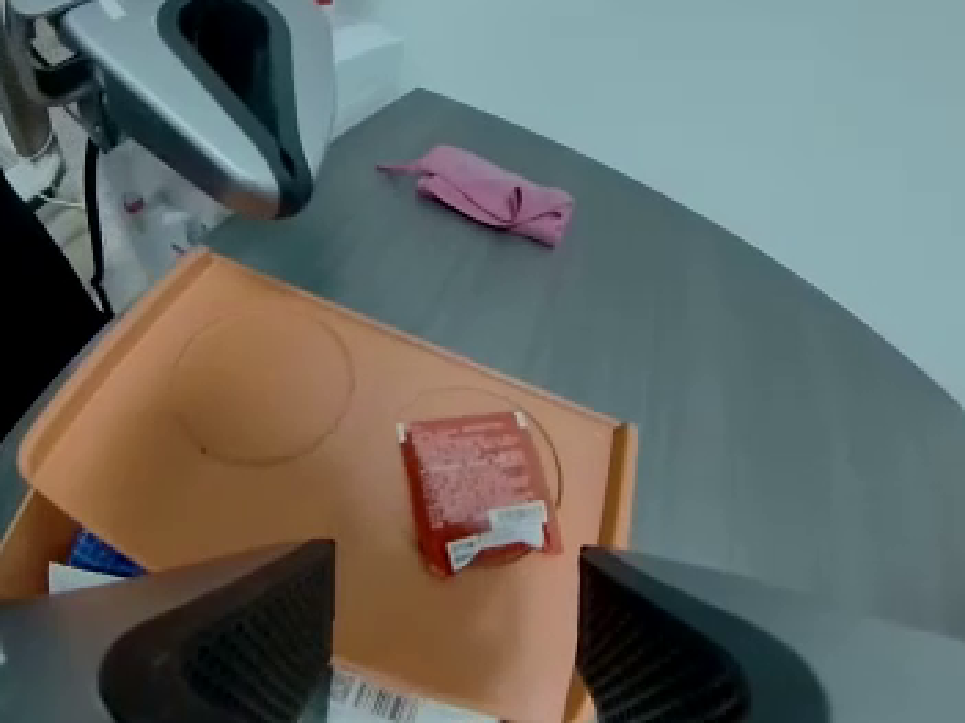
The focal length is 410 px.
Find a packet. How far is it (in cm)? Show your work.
Position in the image: (477, 487)
Edges: (464, 416), (493, 562)
Span in the image = sqrt((493 - 464)^2 + (562 - 416)^2) = 149 px
True span: about 6.2 cm
Distance = focal length * true span / span in the image = 410 * 6.2 / 149 = 17.1 cm
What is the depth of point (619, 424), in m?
0.195
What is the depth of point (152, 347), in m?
0.163
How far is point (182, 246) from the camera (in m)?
0.475
